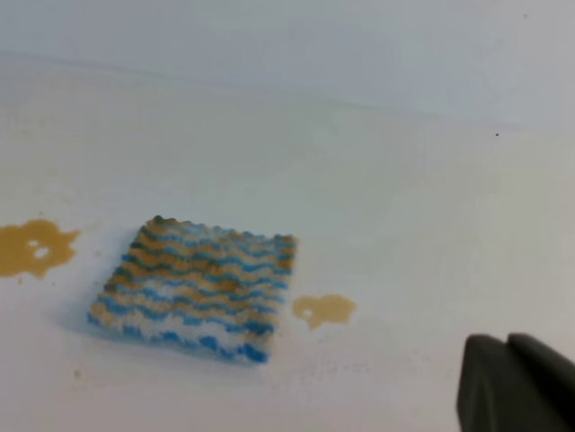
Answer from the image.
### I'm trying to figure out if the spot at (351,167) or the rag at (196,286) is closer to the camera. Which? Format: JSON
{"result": "rag at (196,286)"}

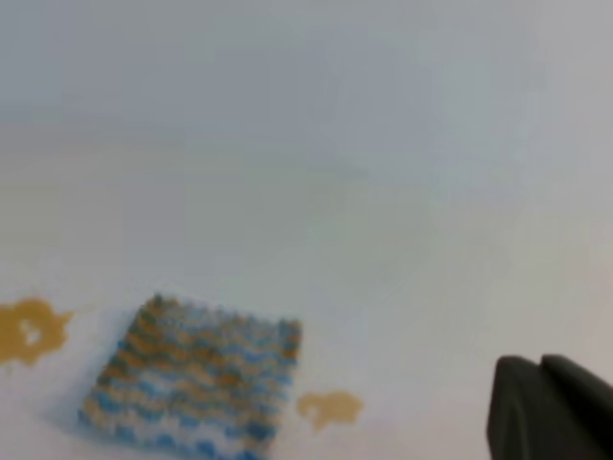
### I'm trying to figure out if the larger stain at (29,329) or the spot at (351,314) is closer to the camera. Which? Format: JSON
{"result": "larger stain at (29,329)"}

